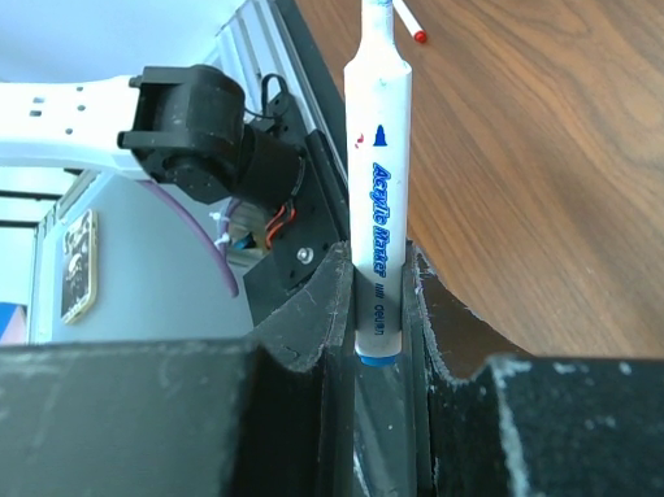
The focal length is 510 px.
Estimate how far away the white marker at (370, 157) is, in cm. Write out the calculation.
Actual size: about 1.2 cm
Opposite edges: (348, 157), (408, 157)
Apparent size = 408 - 348 = 60 px
Depth = focal length * actual size / apparent size = 510 * 1.2 / 60 = 10.2 cm
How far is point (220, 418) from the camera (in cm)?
3.5
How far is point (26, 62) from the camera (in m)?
0.60
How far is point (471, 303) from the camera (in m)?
0.33
